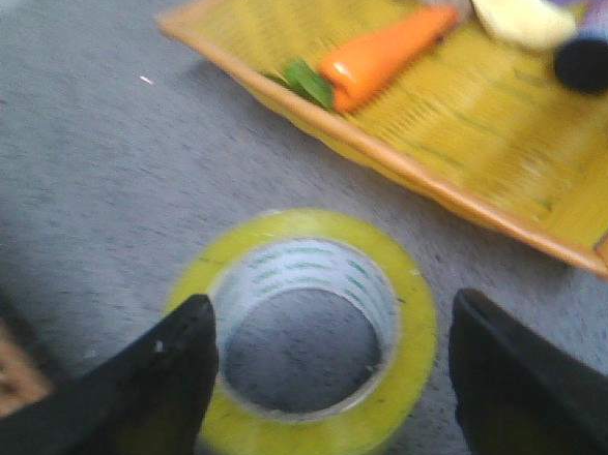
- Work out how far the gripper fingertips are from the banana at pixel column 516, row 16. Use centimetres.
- Around 34 centimetres
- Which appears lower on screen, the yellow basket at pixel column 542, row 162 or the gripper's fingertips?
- The gripper's fingertips
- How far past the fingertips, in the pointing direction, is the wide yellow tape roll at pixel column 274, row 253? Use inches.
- Around 5 inches
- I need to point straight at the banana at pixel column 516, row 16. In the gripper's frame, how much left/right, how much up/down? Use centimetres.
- 14 centimetres right; 7 centimetres up
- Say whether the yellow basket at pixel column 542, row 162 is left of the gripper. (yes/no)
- No
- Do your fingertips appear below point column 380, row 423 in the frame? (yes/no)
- No
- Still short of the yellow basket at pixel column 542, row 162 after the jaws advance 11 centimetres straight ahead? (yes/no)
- Yes
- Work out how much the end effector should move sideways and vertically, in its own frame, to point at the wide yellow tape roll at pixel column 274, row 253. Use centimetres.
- 3 centimetres left; 3 centimetres down
